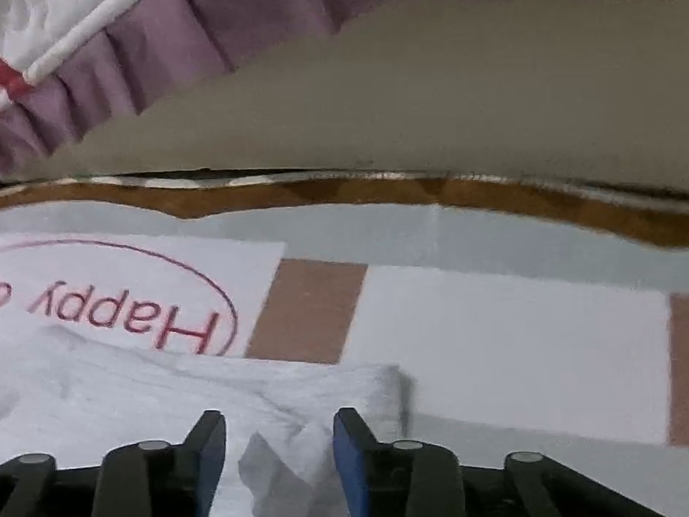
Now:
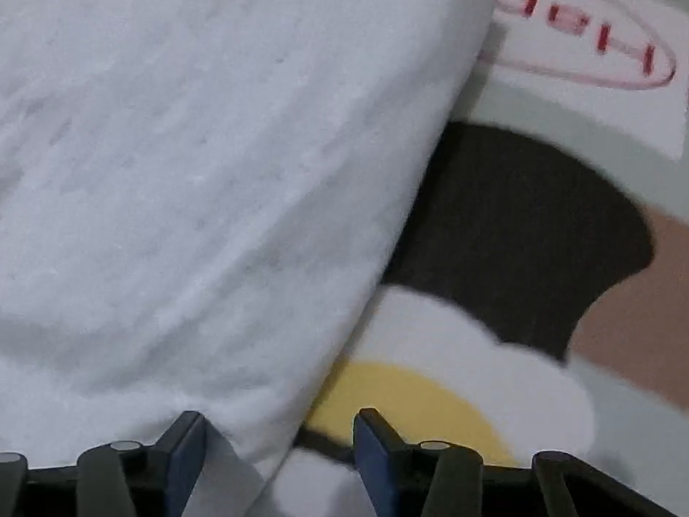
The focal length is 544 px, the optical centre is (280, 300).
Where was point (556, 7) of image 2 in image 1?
[140, 307]
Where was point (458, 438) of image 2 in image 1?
out of view
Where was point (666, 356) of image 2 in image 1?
out of view
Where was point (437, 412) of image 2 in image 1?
out of view
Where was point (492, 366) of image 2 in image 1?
out of view
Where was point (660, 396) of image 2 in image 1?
out of view
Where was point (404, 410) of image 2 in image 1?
out of view
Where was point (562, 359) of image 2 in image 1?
out of view
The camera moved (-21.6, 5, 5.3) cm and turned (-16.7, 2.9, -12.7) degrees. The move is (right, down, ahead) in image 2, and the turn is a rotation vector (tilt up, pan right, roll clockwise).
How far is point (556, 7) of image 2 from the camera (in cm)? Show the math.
In image 1: (140, 307)
Lens distortion: too large to triangulate
Estimated depth ≈ 21.5 cm
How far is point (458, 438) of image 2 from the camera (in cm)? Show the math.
In image 1: out of view, so can't triangulate
Estimated depth ≈ 16.3 cm
